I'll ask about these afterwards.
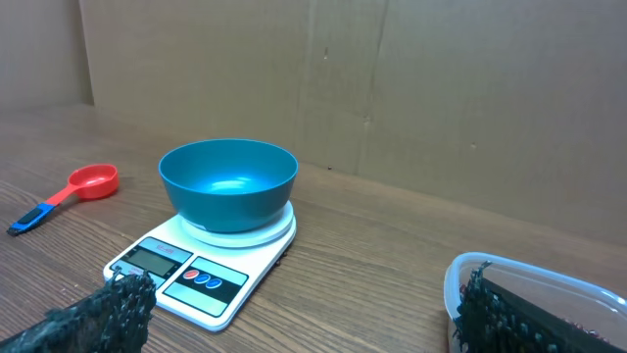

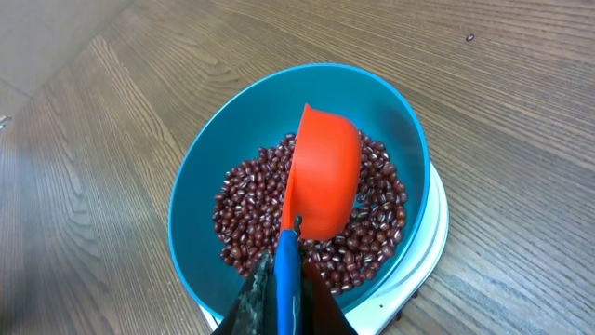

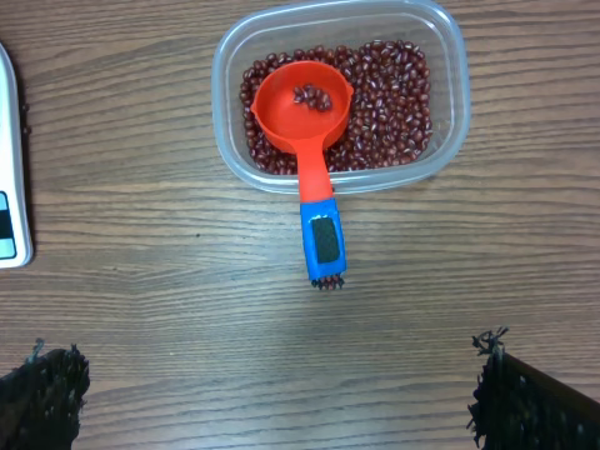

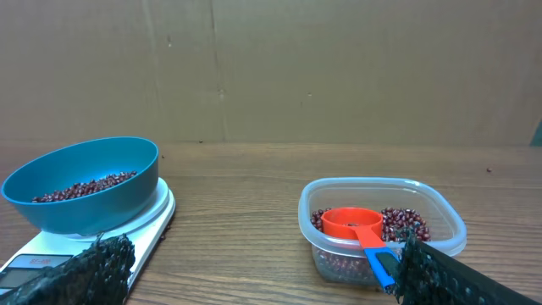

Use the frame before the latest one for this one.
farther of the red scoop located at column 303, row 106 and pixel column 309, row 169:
the red scoop located at column 303, row 106
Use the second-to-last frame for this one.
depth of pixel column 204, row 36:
33.1 cm
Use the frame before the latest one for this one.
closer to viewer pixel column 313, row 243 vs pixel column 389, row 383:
pixel column 313, row 243
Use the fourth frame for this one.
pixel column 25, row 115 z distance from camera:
68.0 cm
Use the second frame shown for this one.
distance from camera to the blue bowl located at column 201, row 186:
22.7 cm
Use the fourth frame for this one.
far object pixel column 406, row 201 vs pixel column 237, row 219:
pixel column 237, row 219
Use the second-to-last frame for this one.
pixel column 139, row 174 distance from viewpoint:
33.2 cm
